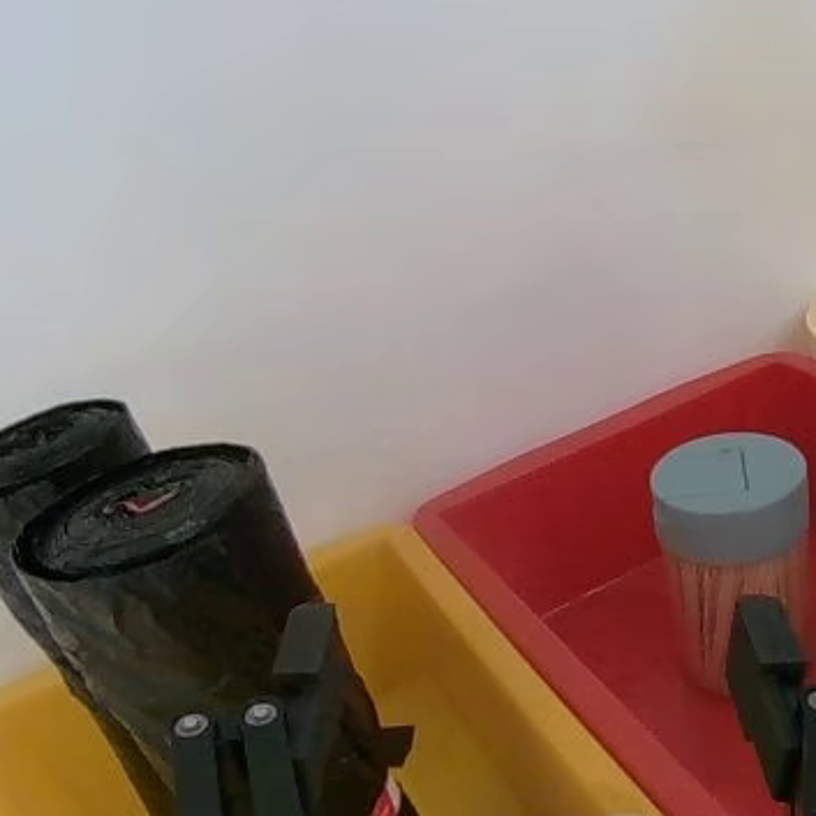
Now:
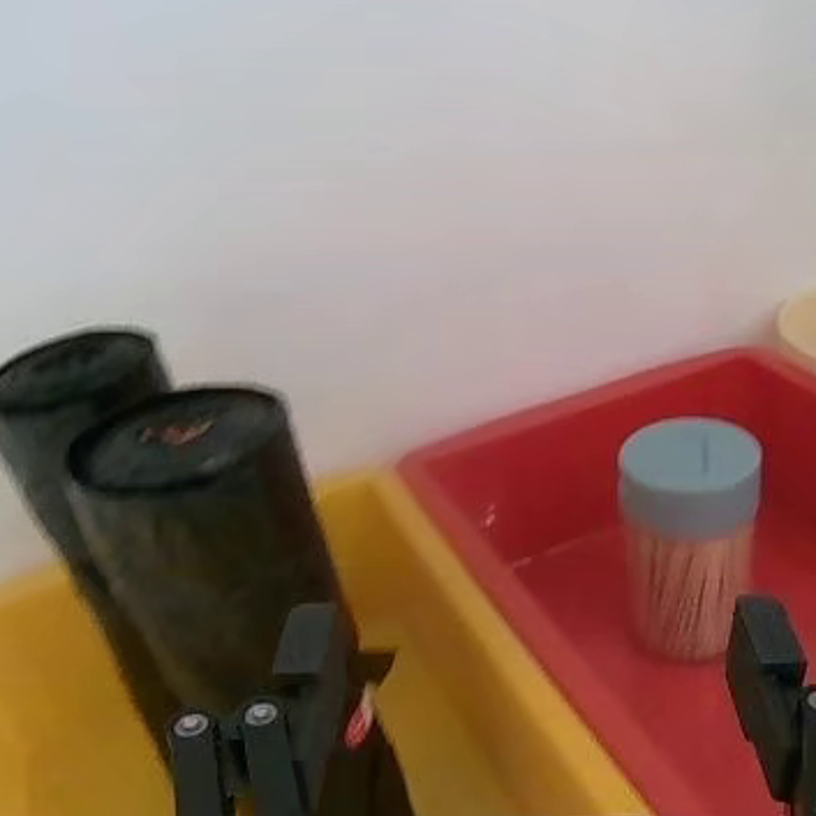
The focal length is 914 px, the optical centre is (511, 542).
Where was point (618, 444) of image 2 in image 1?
[649, 471]
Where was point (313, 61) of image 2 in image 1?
[278, 100]
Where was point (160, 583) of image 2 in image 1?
[132, 674]
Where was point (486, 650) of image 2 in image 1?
[522, 711]
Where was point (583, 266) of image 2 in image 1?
[589, 287]
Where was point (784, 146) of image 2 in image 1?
[790, 139]
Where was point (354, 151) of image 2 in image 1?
[332, 190]
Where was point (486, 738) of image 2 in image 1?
[535, 808]
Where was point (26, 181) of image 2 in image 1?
out of view
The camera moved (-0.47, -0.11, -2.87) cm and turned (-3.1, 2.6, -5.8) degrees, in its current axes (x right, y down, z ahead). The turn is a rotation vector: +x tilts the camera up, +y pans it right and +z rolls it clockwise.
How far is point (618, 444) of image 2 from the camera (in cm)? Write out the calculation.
Match in image 1: (649, 471)
Lens distortion: small
Corrected for the turn = (649, 471) rotated by (3.1, -2.6, 5.8) degrees = (616, 434)
Disparity in y = 434 - 444 = -10 px
Pixels from centre = 434 - 542 = -108 px
Depth = (focal length * move down - pixels from centre * move ahead) / disparity = (914 * (-0.11) - (-108) * (-2.87)) / (-10) = (-100.54 - 309.96) / (-10) = -410.5 / (-10) = 41.0 cm
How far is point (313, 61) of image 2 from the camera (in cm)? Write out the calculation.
Match in image 1: (278, 100)
Lens distortion: small
Corrected for the turn = (278, 100) rotated by (3.1, -2.6, 5.8) degrees = (276, 7)
Disparity in y = 7 - 61 = -54 px
Pixels from centre = 7 - 542 = -535 px
Depth = (focal length * move down - pixels from centre * move ahead) / disparity = (914 * (-0.11) - (-535) * (-2.87)) / (-54) = (-100.54 - 1535.45) / (-54) = -1635.99 / (-54) = 30.3 cm
